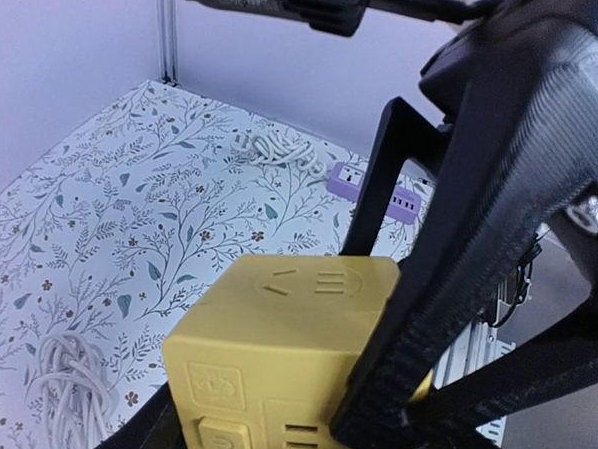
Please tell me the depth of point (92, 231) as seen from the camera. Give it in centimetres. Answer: About 44.3cm from the camera.
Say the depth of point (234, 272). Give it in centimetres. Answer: 10.3cm.
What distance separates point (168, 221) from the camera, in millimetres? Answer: 478mm, roughly.
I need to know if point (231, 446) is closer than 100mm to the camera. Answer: yes
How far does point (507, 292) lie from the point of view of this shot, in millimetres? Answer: It's 488mm away.
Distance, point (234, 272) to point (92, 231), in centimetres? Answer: Looks like 44.4cm.
